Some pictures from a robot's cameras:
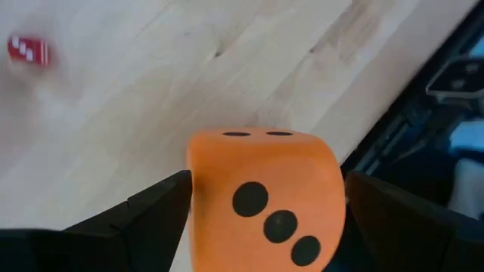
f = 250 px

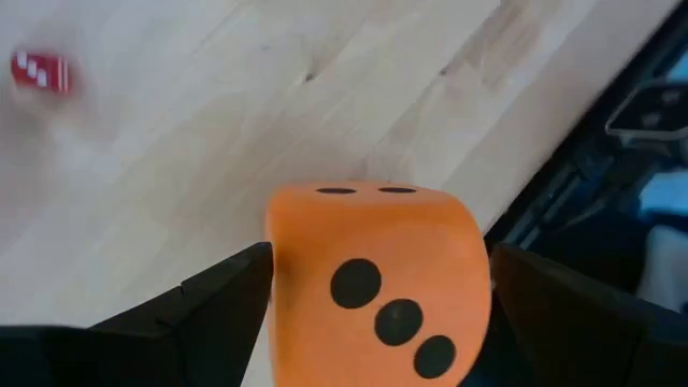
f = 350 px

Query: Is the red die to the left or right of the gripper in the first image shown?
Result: left
